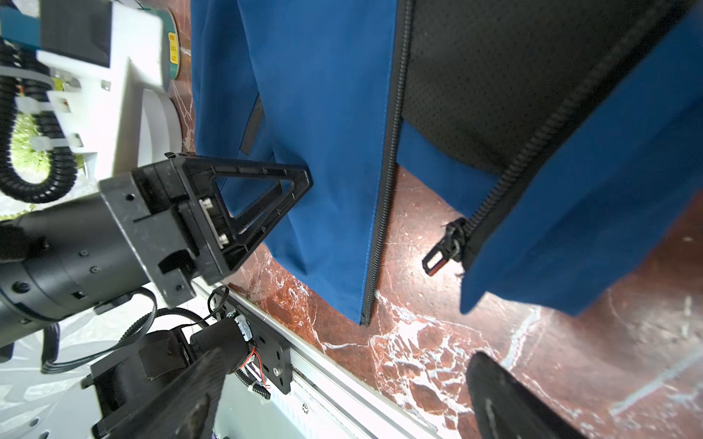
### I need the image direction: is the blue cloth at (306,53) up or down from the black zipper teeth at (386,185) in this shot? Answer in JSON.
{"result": "up"}

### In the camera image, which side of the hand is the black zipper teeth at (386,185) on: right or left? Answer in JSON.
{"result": "right"}

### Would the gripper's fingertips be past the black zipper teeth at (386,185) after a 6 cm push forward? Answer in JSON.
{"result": false}

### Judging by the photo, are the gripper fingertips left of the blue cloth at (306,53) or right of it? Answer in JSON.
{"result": "right"}

